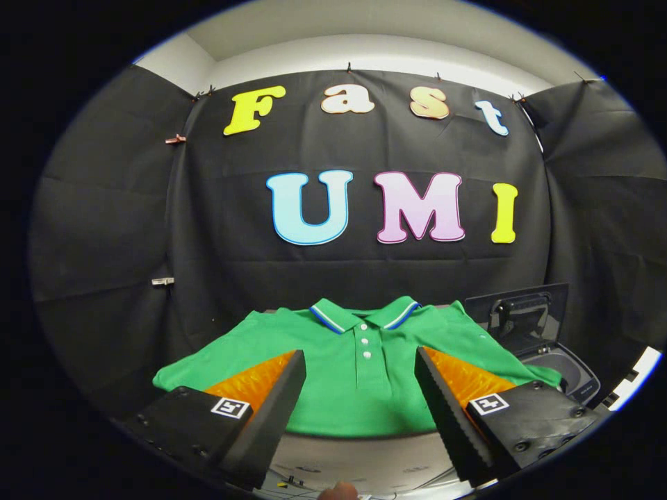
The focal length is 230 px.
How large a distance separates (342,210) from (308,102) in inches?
24.27

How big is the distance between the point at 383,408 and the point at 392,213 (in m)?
0.786

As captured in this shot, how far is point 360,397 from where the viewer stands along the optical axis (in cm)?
15.6

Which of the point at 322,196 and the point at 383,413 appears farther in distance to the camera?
the point at 322,196

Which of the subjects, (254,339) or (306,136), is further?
(306,136)

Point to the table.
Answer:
(355, 462)

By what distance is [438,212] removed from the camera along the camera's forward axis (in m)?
0.823

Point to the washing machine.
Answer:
[579, 378]

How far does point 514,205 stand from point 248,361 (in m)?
1.157

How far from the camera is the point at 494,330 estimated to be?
41.2cm

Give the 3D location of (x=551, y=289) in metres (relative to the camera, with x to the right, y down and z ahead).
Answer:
(0.552, 0.110, 0.372)

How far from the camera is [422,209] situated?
82.7cm

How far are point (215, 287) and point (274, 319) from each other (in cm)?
68.9

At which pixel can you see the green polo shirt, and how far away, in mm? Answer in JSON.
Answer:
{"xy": [358, 361], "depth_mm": 215}

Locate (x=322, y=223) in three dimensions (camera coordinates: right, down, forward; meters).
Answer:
(-0.041, -0.115, 0.847)

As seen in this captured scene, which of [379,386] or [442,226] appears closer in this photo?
[379,386]

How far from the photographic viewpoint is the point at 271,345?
245mm

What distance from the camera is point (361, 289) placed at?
0.855 m

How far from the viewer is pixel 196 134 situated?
0.809 metres

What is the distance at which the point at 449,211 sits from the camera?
0.819 metres
